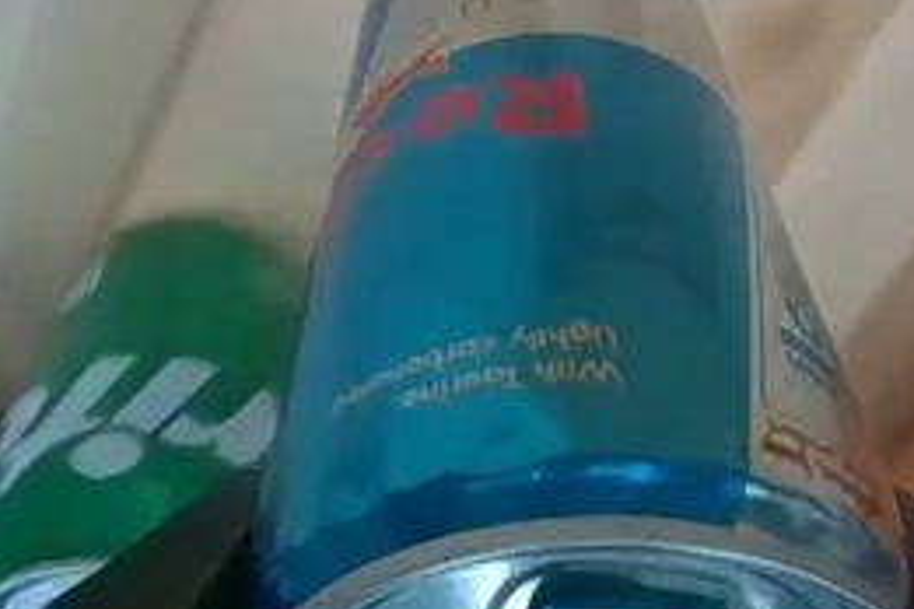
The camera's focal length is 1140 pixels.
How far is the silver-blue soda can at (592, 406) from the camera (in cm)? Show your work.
Physical span ≈ 4.7 cm
Opposite edges: (260, 498), (827, 342)
Apparent span = √((827 - 260)² + (498 - 342)²) = 588 px
Distance from the camera = focal length × physical span / apparent span = 1140 × 4.7 / 588 = 9.1 cm
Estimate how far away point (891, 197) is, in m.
0.28
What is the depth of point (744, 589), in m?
0.08
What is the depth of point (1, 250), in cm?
27.3
